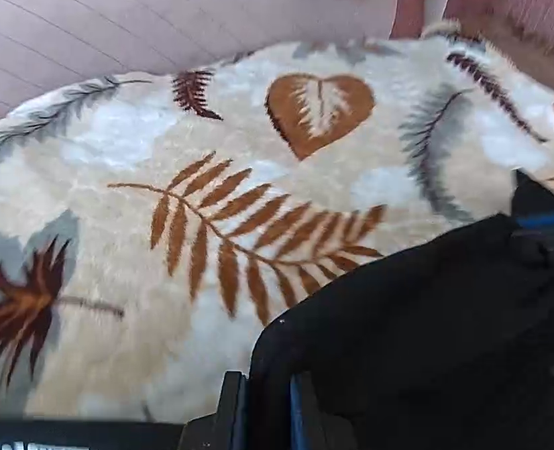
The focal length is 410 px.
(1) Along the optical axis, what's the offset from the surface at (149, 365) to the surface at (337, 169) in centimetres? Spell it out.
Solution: Thirteen centimetres
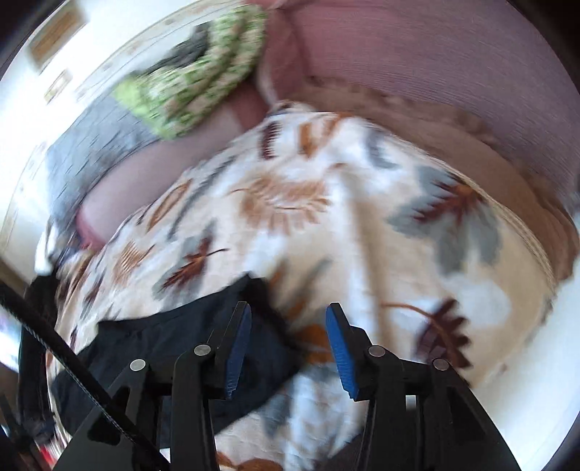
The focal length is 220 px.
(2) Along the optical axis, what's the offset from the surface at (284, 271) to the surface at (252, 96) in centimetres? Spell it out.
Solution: Thirty-three centimetres
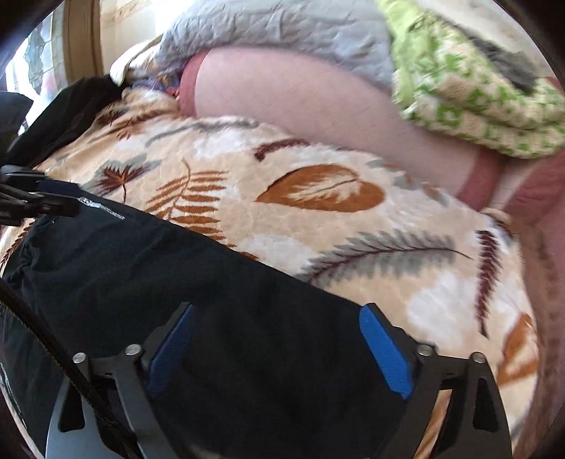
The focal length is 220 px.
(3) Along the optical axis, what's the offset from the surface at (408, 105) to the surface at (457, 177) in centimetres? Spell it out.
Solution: Six centimetres
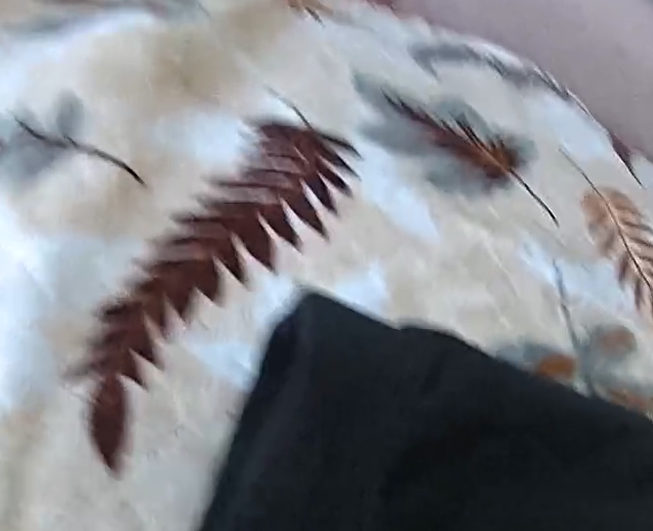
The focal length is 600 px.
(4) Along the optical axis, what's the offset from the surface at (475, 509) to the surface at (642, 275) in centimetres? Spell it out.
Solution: Twenty-three centimetres
